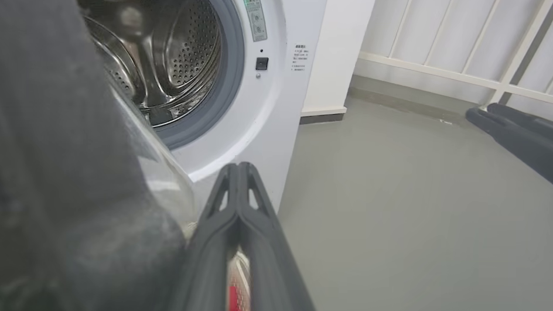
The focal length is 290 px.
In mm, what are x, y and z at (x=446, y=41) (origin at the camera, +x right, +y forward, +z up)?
(850, 1487, 571)

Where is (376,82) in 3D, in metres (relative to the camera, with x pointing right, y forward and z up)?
(0.595, 1.771, 0.436)

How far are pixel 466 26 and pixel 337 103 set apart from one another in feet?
2.33

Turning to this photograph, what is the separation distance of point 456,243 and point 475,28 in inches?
41.76

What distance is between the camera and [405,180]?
111.7cm

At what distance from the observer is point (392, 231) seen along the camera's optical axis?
0.89 meters

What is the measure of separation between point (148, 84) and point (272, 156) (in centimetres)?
28.5

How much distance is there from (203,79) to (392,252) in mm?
684

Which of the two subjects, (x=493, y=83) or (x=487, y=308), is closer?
(x=487, y=308)

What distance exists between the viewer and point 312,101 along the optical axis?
52.30 inches

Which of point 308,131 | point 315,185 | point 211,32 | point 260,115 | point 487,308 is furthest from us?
point 308,131

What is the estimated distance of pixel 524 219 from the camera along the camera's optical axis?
1043mm

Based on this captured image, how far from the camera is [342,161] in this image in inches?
45.48

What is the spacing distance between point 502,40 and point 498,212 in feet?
2.68

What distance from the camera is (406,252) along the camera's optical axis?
83.1 centimetres

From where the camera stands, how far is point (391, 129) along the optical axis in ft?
4.78

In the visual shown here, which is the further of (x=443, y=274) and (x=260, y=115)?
(x=443, y=274)

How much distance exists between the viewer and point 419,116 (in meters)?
1.64

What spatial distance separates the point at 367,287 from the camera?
716mm

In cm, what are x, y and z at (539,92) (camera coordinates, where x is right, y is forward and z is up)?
(119.8, 135.7, 28.6)

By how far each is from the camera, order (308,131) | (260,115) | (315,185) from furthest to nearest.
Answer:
(308,131) → (315,185) → (260,115)

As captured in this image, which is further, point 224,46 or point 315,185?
point 315,185

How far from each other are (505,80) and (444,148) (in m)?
0.44
